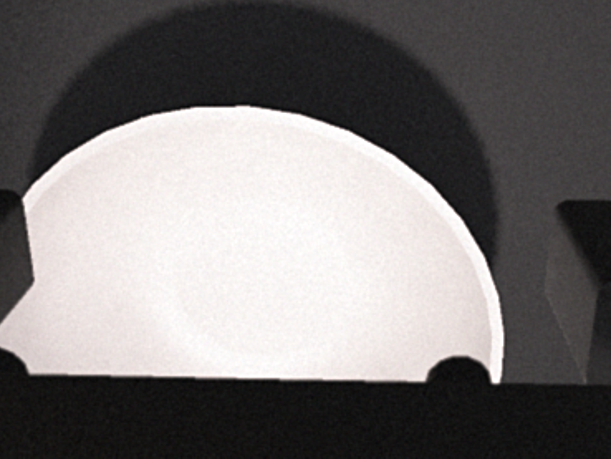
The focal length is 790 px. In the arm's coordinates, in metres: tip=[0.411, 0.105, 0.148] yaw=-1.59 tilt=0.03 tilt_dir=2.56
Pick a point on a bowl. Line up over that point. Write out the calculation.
Bowl: at (247, 257)
Going straight down, the gripper lands at: (335, 38)
Gap right in the image ≈ -0.027 m
Gap up in the image ≈ -0.070 m
Image right, in the arm's axes = (cos(yaw), sin(yaw)) = (cos(-1.59), sin(-1.59)) = (-0.019, -1.000)
Image up, in the arm's axes = (-sin(yaw), cos(yaw)) = (1.000, -0.019)
Move = gap right · image right + gap up · image up = -0.027 · (-0.019, -1.000) + (-0.070) · (1.000, -0.019) = (-0.069, 0.028) m
New position = tip + move = (0.411, 0.105) + (-0.069, 0.028) = (0.342, 0.133) m
Distance to move = √((-0.069)² + 0.028²) = 0.074 m
Lined up to begin with (within 0.02 m)? 0.074 ≥ 0.02, so no
